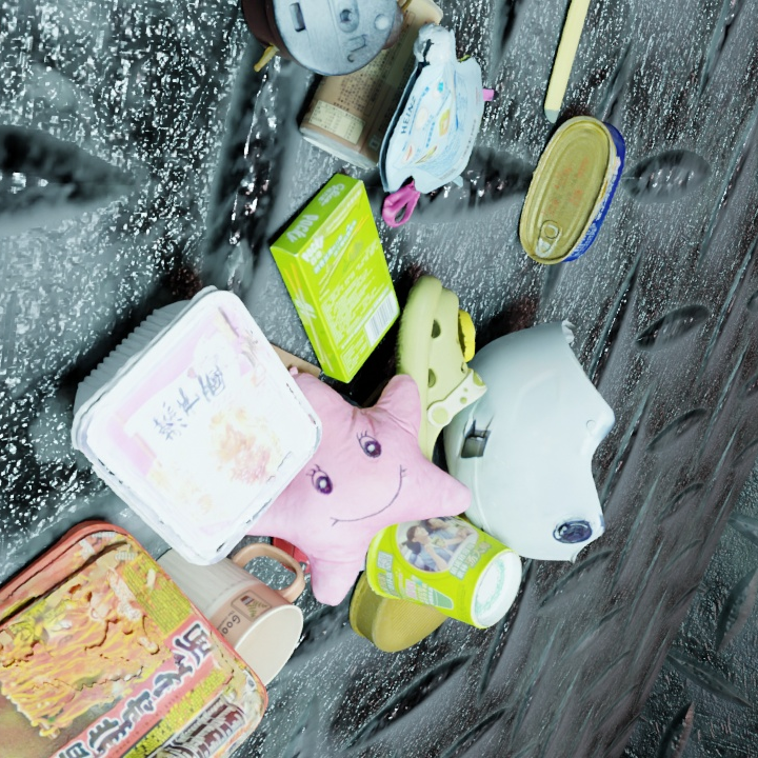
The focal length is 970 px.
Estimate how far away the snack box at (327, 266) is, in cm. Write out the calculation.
Endpoints: (335, 174), (347, 382)
Actual size ~ 16.3 cm
Size in pixels = sqrt((347 - 335)**2 + (382 - 174)**2) = 208 px
Depth = focal length * actual size / size in pixels = 970 * 16.3 / 208 = 76.0 cm
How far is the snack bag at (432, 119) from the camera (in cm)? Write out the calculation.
Endpoints: (443, 26), (390, 192)
Actual size ~ 12.2 cm
Size in pixels = sqrt((443 - 390)**2 + (192 - 26)**2) = 174 px
Depth = focal length * actual size / size in pixels = 970 * 12.2 / 174 = 68.0 cm
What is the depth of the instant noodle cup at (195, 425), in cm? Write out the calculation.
Endpoints: (274, 348), (122, 501)
Actual size ~ 14.5 cm
Size in pixels = sqrt((274 - 122)**2 + (501 - 348)**2) = 216 px
Depth = focal length * actual size / size in pixels = 970 * 14.5 / 216 = 65.1 cm
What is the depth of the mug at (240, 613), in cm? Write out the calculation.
Endpoints: (168, 550), (277, 673)
Actual size ~ 13.0 cm
Size in pixels = sqrt((277 - 168)**2 + (673 - 550)**2) = 164 px
Depth = focal length * actual size / size in pixels = 970 * 13.0 / 164 = 76.9 cm
